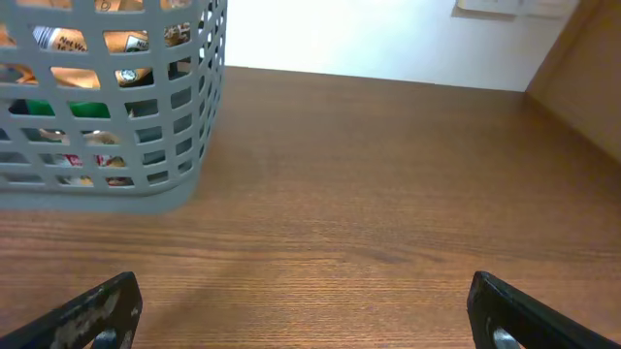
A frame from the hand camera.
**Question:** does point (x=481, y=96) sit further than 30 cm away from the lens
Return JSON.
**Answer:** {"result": true}

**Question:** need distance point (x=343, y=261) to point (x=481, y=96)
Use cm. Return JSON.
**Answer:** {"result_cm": 51.5}

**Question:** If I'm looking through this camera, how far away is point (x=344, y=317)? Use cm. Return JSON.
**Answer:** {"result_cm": 24.4}

